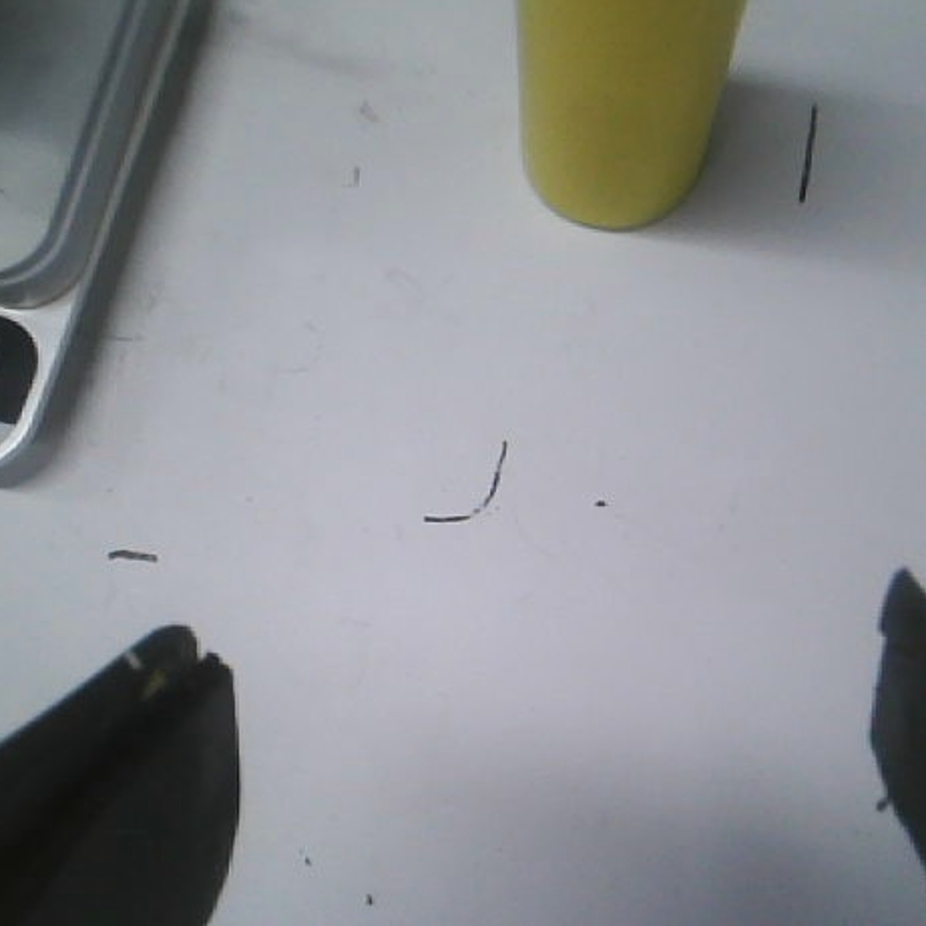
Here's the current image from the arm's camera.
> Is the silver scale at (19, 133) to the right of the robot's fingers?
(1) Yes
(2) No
2
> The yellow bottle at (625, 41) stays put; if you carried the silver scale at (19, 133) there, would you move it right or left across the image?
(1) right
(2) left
1
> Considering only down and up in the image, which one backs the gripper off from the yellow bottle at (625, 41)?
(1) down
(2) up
1
